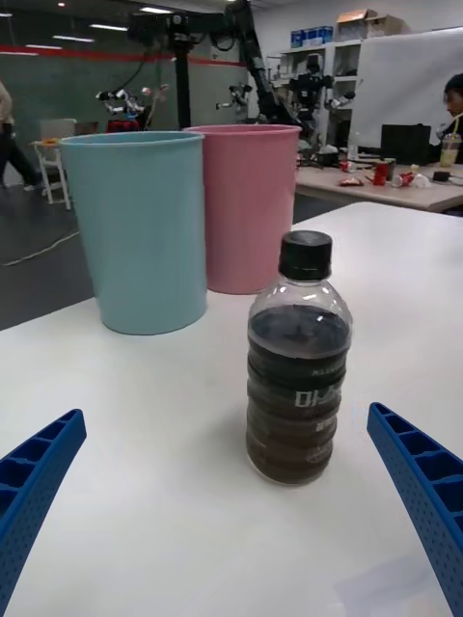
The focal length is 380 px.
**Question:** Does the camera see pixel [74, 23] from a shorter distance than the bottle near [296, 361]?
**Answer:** Nope.

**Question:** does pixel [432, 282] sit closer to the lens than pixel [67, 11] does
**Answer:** Yep.

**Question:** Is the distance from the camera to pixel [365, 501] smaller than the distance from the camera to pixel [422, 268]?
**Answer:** Yep.

